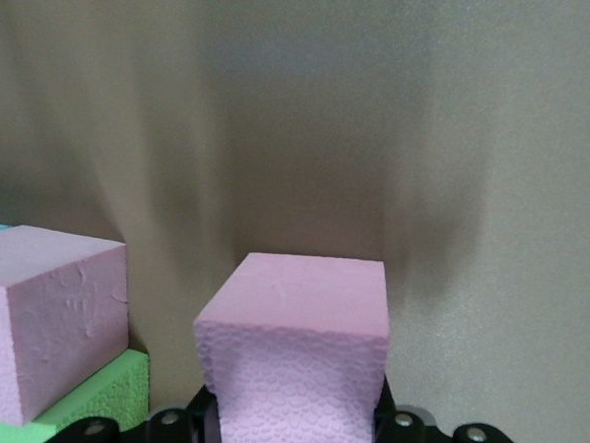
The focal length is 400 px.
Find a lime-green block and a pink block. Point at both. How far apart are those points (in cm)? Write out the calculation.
Lime-green block: at (115, 391), depth ~ 18.6 cm
Pink block: at (61, 281), depth ~ 15.6 cm
Offset in the image plane ~ 5.5 cm
Depth offset = 18.6 - 15.6 = 3.0 cm
Total distance = sqrt(offset in the image plane**2 + depth offset**2) = sqrt(5.5**2 + 3.0**2) = 6.3 cm
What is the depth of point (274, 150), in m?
0.166
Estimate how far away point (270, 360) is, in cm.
12.1
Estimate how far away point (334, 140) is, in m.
0.161
